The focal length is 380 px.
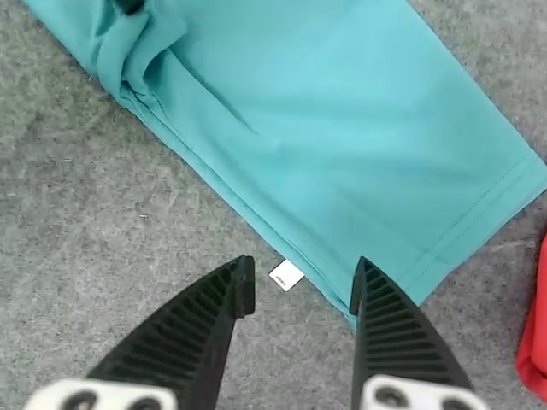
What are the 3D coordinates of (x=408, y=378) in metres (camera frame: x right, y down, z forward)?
(0.027, 0.037, 0.082)

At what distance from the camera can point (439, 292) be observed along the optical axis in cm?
23.3

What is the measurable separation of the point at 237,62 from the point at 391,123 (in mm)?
90

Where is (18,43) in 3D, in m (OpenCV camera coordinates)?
(-0.131, -0.081, 0.191)

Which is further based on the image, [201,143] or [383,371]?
[201,143]

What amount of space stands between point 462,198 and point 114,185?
193mm

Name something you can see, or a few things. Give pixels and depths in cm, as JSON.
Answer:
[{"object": "small white tag", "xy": [286, 276], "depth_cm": 22.0}, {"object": "teal shirt", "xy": [343, 128], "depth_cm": 21.1}]

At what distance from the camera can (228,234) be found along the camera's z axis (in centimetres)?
21.4

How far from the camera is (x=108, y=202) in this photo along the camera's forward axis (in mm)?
205

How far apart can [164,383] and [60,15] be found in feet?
0.576

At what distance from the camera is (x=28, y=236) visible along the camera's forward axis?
0.202 m

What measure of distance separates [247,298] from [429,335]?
53mm

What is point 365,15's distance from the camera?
20.7 centimetres

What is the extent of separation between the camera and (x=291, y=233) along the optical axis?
213 mm

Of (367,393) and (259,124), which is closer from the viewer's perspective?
(367,393)

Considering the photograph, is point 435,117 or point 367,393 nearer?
point 367,393

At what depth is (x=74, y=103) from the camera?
0.648 ft

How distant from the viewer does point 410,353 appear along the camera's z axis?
90 mm
